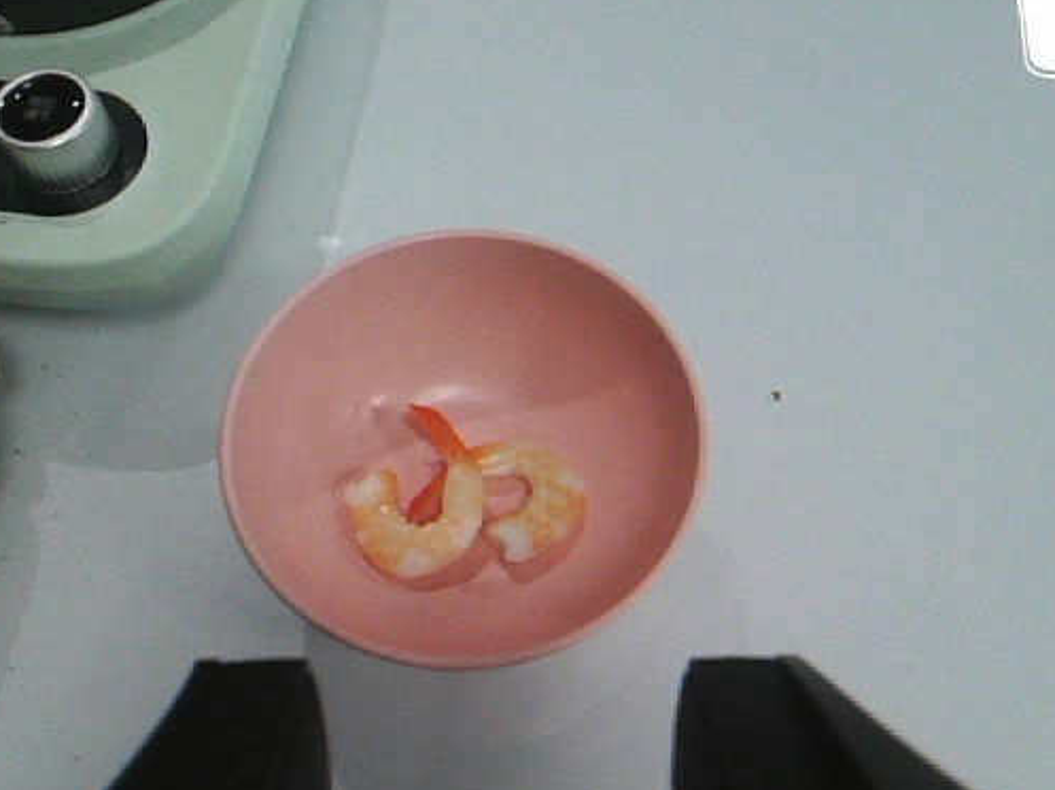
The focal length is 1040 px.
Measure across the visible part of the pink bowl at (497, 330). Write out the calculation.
Real size ≈ 13.1 cm
Edges: (273, 322), (652, 575)
Apparent size = sqrt((652 - 273)^2 + (575 - 322)^2) = 456 px
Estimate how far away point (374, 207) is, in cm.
39.4
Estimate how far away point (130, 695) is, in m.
0.317
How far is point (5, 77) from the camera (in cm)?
34.8
